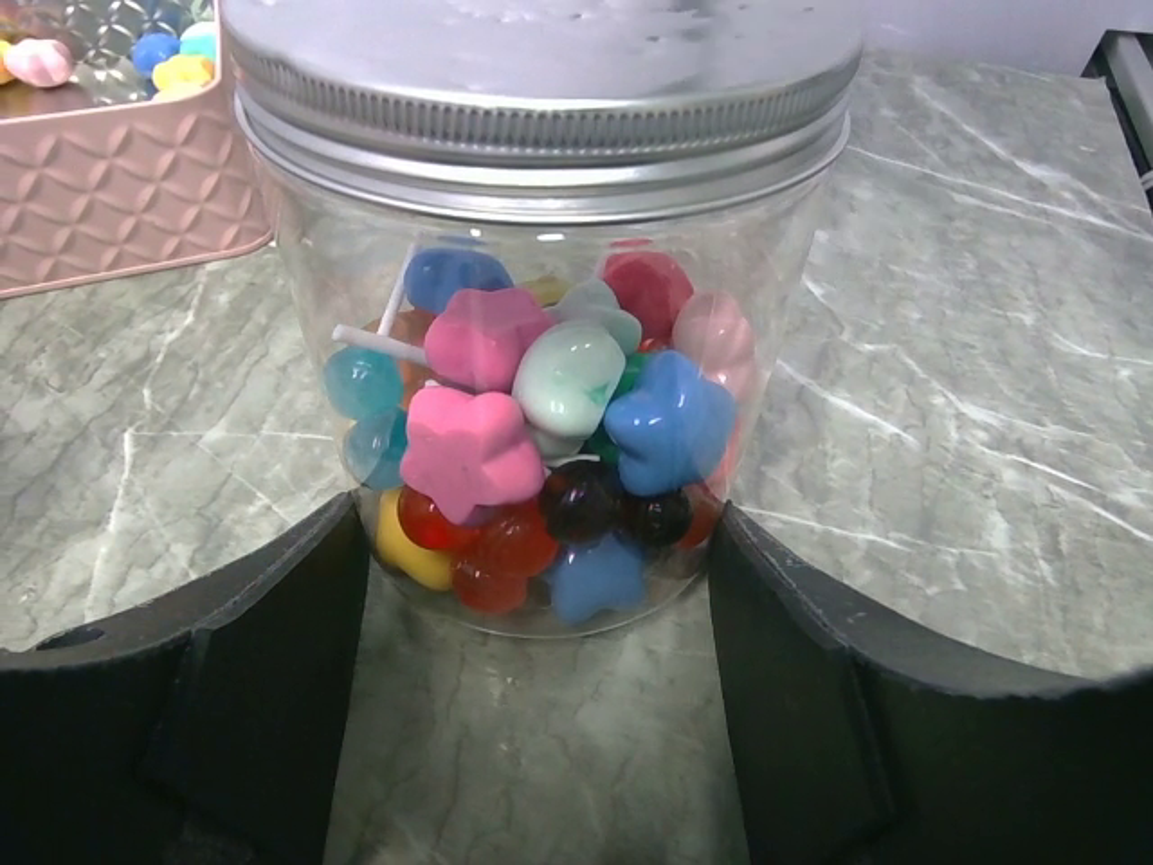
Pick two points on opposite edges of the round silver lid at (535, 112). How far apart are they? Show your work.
Actual size ~ 7.2 cm
Edges: (238, 112), (845, 112)
Size in pixels = 845 - 238 = 607 px
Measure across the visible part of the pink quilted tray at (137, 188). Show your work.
Actual size ~ 5.0 cm
Edges: (95, 107), (138, 273)
Size in pixels = sqrt((138 - 95)**2 + (273 - 107)**2) = 171 px
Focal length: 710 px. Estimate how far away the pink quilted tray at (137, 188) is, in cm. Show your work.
Depth = focal length * actual size / size in pixels = 710 * 5.0 / 171 = 20.8 cm
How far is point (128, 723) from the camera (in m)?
0.07
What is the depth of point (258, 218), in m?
0.23
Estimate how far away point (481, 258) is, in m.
0.08
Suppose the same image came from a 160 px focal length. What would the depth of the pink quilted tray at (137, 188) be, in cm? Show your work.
Depth = focal length * actual size / size in pixels = 160 * 5.0 / 171 = 4.7 cm
